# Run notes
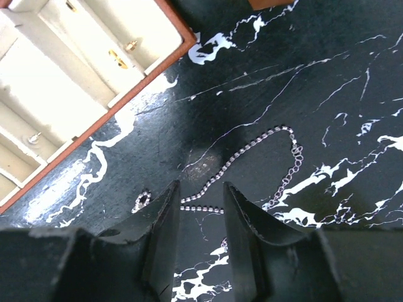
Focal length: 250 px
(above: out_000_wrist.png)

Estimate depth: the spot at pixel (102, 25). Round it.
About 11 centimetres from the camera.
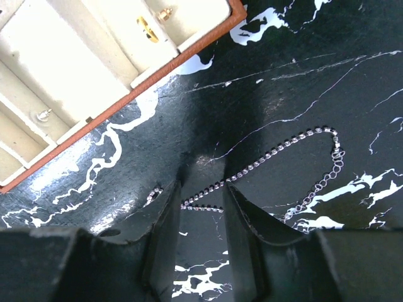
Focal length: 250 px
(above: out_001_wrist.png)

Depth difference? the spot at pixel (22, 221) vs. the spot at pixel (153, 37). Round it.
9 centimetres farther.
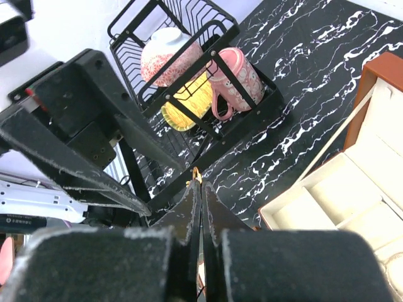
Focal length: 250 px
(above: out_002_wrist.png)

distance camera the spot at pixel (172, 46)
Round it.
Roughly 37 centimetres.
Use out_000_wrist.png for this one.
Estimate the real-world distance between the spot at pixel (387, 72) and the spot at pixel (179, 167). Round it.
Just about 13 centimetres.
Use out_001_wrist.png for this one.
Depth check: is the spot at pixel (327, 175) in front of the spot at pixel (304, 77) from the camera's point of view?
nope
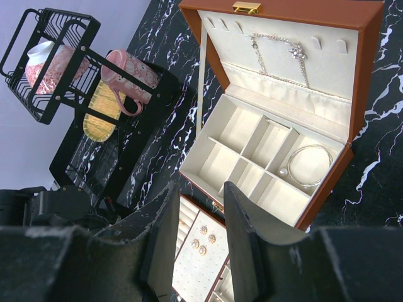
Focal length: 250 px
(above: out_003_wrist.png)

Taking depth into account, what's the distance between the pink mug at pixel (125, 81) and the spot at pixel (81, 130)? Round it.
That's roughly 31 centimetres.
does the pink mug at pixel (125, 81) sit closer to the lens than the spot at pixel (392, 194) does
nope
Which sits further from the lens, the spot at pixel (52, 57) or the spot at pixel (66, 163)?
The more distant is the spot at pixel (66, 163).
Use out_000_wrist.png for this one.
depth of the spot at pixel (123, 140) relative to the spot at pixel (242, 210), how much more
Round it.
It's 6 centimetres farther away.
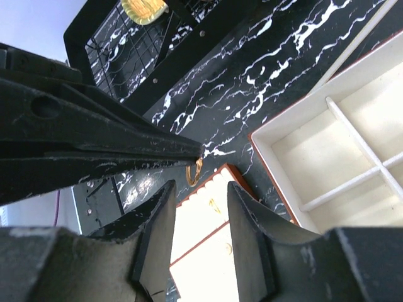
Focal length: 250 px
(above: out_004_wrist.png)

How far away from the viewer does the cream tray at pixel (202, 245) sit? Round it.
The cream tray at pixel (202, 245) sits about 31 centimetres away.
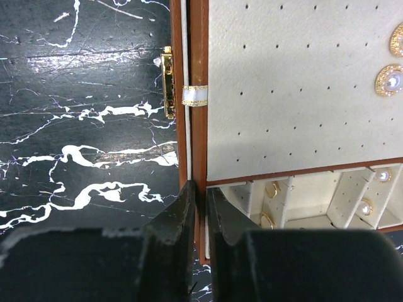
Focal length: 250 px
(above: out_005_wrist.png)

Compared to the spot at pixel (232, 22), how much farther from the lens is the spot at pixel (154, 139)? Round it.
Depth difference is 10 centimetres.
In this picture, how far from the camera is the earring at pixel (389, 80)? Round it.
It's about 12 centimetres away.
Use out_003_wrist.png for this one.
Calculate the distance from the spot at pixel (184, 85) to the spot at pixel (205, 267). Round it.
Somewhere around 41 centimetres.
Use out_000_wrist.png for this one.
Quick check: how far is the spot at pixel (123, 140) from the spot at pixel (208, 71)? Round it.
It comes to 7 centimetres.
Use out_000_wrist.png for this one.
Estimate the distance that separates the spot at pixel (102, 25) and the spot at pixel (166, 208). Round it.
Best guess: 9 centimetres.
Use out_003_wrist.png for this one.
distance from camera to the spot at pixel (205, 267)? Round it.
It's about 42 centimetres away.
